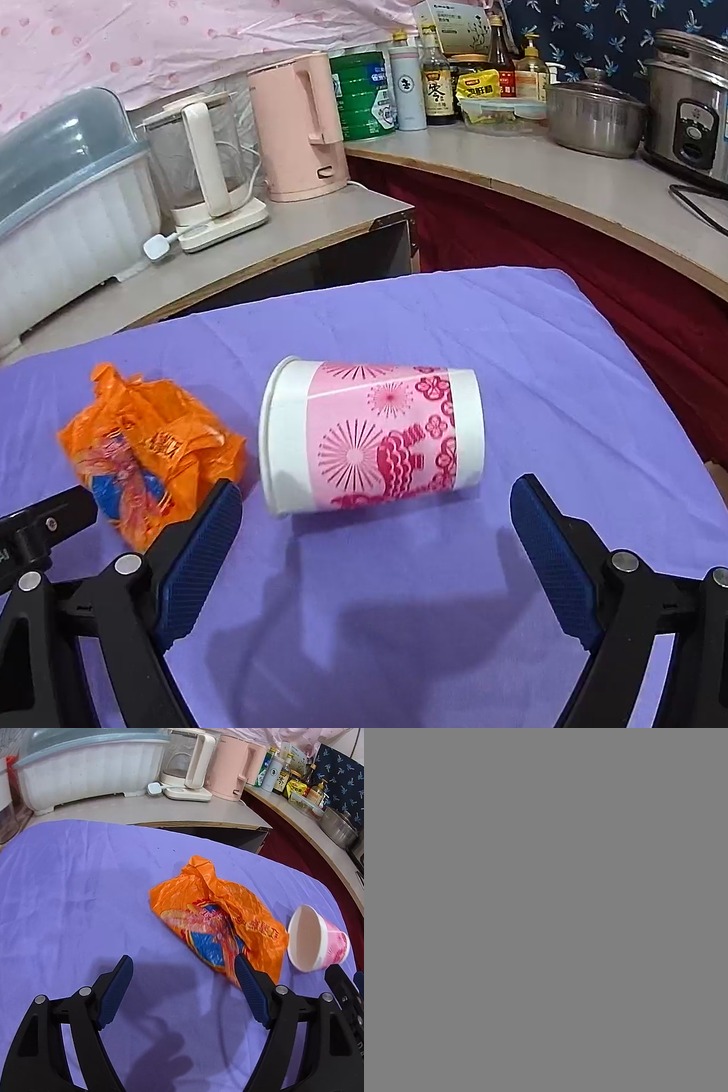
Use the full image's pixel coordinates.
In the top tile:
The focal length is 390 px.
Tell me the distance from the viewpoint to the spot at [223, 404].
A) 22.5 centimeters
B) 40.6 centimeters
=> A
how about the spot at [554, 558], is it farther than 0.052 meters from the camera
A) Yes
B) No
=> A
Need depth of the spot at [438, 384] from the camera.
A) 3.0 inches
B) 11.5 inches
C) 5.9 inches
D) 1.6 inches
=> C
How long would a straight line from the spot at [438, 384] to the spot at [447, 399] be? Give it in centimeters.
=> 0.8 centimeters
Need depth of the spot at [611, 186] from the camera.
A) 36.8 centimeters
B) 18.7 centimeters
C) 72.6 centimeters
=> A
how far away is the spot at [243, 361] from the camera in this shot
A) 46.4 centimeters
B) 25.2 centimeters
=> B
